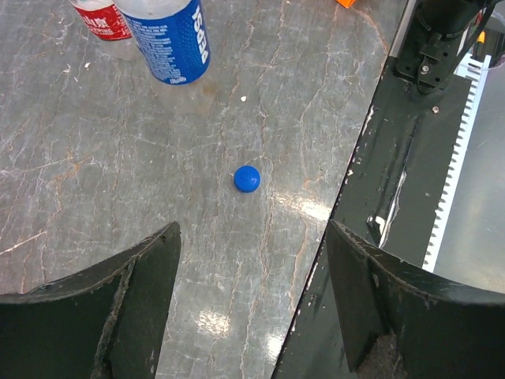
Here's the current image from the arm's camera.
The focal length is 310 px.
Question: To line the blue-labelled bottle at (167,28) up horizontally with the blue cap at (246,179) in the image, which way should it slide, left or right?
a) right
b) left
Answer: a)

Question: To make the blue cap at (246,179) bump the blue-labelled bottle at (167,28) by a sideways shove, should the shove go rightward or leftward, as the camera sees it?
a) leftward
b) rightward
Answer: a)

